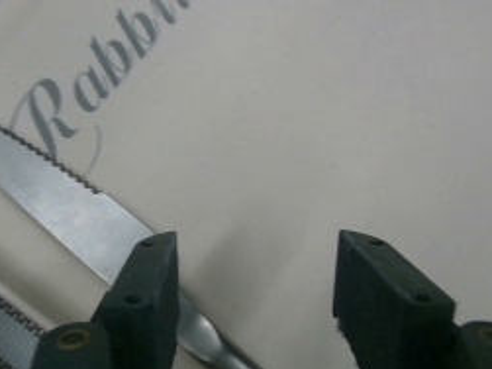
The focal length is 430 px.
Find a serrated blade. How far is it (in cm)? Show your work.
Position in the image: (93, 224)
Opposite edges: (0, 188), (34, 147)
Size in the image = √((34 - 0)² + (188 - 147)²) = 53 px
True size ≈ 1.6 cm
Depth = focal length · true size / size in the image = 430 · 1.6 / 53 = 13.0 cm
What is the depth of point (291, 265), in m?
0.139
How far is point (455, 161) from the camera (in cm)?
14.9
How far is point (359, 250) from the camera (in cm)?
9.0
